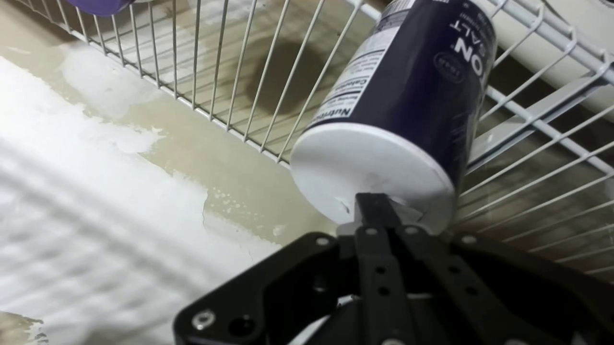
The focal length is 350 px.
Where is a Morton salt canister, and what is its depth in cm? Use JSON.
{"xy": [384, 140], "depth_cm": 14.3}
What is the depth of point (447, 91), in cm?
16.6
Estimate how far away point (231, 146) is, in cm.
47.3
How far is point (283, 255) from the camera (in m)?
0.114
